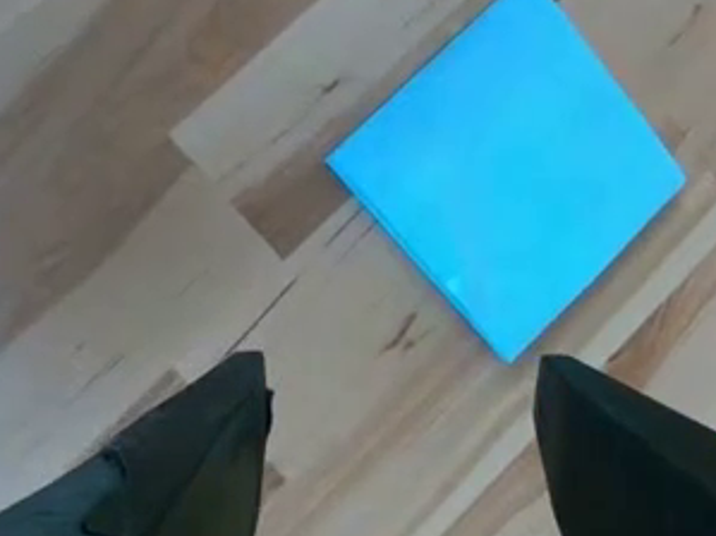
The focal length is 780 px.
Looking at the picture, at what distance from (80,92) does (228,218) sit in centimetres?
4.9

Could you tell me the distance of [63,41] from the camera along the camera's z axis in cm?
19.1

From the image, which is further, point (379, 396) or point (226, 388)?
point (379, 396)

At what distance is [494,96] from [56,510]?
17.6 cm

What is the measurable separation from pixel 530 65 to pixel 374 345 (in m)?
0.09

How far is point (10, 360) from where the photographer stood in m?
0.19

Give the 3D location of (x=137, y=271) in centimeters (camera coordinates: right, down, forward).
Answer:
(-5.7, 0.1, 19.9)

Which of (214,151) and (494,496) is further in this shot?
(494,496)

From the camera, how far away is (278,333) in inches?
8.22

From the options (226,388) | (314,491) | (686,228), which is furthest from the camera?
(686,228)

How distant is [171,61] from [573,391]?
0.14m

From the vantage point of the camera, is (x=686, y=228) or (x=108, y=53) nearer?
(x=108, y=53)

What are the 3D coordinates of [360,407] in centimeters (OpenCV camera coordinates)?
(0.1, 3.9, 21.6)

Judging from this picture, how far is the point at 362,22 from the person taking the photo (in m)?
0.21

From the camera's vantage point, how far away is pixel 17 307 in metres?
0.19

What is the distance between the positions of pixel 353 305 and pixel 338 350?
13 millimetres

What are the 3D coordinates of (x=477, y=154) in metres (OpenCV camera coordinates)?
(0.033, -0.031, 0.212)

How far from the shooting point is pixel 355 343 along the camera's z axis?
21.4 centimetres

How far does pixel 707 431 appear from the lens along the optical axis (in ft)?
0.27

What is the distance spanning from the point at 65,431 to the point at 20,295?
3.7 centimetres

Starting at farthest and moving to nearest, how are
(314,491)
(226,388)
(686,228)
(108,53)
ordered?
(686,228)
(314,491)
(108,53)
(226,388)

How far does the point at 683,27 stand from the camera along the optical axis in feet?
0.76

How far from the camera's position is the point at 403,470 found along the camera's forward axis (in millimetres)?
220
